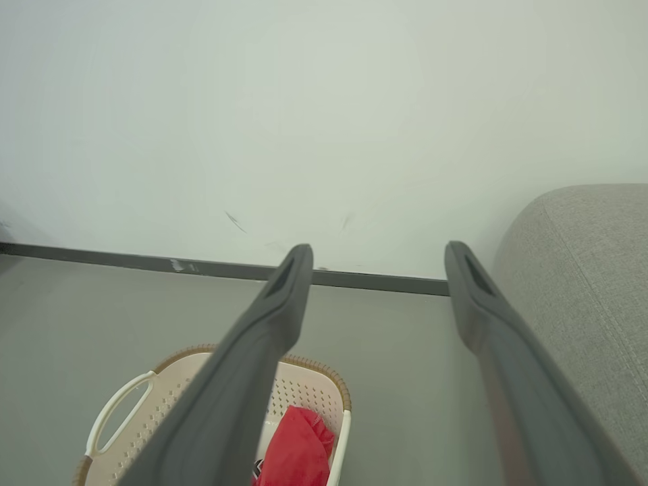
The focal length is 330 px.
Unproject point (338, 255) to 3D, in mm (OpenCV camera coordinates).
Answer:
(36, 28, 739)

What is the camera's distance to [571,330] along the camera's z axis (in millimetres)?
286

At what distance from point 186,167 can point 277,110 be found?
0.25 m

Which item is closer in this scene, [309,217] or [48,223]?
[309,217]

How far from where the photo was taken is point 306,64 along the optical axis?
521mm

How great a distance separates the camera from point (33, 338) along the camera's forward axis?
78.3cm

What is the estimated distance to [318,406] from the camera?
495 mm

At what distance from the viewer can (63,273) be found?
0.96 m

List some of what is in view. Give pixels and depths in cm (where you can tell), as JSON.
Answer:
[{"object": "sofa", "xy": [637, 283], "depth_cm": 25.9}, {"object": "basket", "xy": [125, 418]}]

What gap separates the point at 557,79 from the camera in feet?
1.39

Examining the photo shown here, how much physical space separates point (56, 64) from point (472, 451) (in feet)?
3.23

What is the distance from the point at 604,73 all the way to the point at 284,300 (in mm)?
560

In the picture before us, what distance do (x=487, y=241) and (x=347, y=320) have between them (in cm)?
32.9

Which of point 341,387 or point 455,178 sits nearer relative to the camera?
point 341,387

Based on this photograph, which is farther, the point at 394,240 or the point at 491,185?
the point at 394,240

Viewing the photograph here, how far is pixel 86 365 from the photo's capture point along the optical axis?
2.320 feet

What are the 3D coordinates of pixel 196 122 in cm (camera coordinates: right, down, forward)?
(-23.2, -22.2, 63.9)

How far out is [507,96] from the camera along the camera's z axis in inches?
18.01
